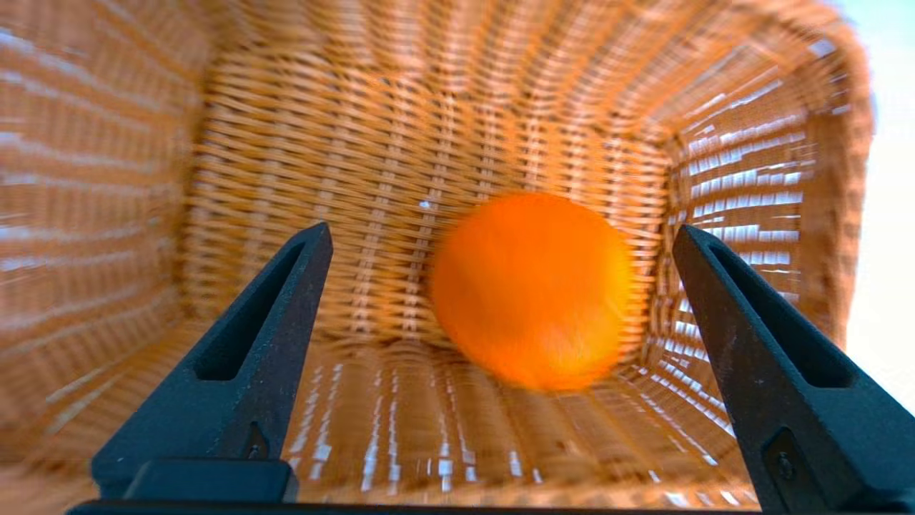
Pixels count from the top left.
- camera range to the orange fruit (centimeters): 15
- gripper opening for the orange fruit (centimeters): 7
